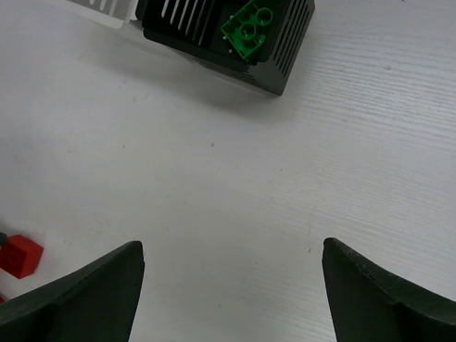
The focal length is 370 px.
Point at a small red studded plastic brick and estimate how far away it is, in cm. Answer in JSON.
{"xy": [19, 255], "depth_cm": 36.1}
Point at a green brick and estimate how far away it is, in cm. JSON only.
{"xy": [247, 28], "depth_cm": 28.8}
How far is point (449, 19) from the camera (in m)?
0.269
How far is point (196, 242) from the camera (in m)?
0.337
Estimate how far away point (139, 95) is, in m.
0.332
